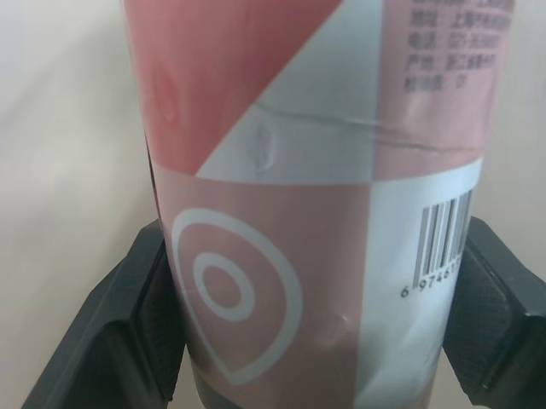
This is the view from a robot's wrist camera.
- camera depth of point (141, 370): 6.1 centimeters
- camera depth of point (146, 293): 6.1 centimeters
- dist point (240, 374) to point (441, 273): 4.0 centimeters
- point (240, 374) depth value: 6.1 centimeters
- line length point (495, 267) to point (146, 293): 6.4 centimeters
